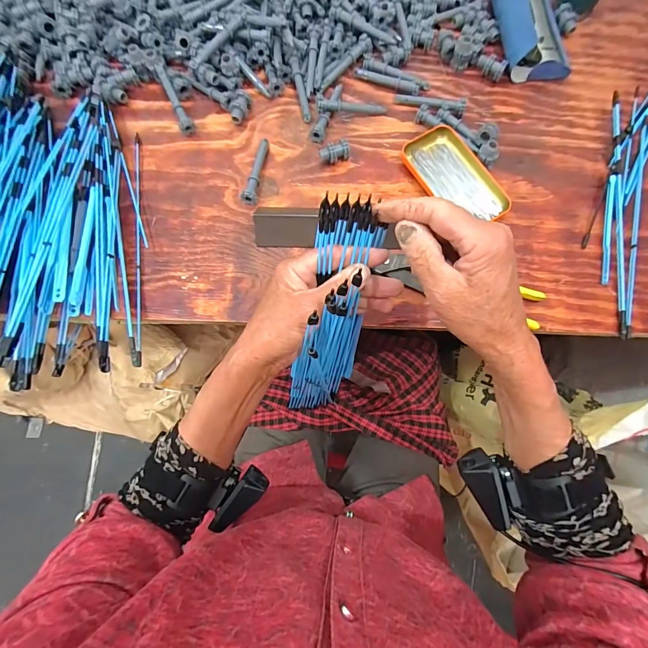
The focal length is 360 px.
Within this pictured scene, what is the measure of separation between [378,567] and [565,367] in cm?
103.9

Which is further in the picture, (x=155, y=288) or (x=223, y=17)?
(x=223, y=17)

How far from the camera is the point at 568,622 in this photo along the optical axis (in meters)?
0.225

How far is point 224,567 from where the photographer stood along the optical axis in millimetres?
257

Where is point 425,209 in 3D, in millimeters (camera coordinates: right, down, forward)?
(70, -78, 246)

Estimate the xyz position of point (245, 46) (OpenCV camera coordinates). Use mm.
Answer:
(-109, -386, 519)

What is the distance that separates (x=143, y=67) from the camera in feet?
1.684

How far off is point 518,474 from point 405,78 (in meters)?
0.508

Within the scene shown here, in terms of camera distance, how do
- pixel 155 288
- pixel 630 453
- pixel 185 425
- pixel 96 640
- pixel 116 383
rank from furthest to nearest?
pixel 116 383 > pixel 630 453 > pixel 155 288 > pixel 185 425 > pixel 96 640

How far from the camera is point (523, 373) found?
250 millimetres

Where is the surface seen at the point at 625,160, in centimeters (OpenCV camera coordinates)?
(39.4, -21.2, 45.9)

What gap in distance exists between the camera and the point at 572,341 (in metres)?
1.042

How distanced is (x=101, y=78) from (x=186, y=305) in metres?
0.349

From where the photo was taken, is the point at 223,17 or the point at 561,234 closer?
the point at 561,234

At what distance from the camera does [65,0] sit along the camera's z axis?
53.3 cm

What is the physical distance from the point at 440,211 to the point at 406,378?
16.45 inches

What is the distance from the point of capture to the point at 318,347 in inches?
17.33

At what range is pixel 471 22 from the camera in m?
0.529

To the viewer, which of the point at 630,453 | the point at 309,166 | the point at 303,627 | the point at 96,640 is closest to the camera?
the point at 96,640

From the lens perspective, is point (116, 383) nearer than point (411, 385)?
No

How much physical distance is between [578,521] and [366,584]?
16.9 centimetres

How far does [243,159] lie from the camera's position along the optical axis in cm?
48.8

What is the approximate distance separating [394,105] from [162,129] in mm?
320
